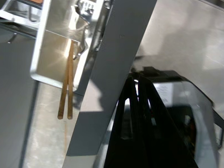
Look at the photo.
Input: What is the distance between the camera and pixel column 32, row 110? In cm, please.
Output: 90.3 cm.
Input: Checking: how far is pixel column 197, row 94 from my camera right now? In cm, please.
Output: 67.3 cm.
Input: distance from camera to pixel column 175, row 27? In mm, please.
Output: 839 mm.
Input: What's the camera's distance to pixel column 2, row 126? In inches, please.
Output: 24.5 in.
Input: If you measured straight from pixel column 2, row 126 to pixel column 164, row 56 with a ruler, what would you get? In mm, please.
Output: 738 mm.
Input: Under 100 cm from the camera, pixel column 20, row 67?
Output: Yes.
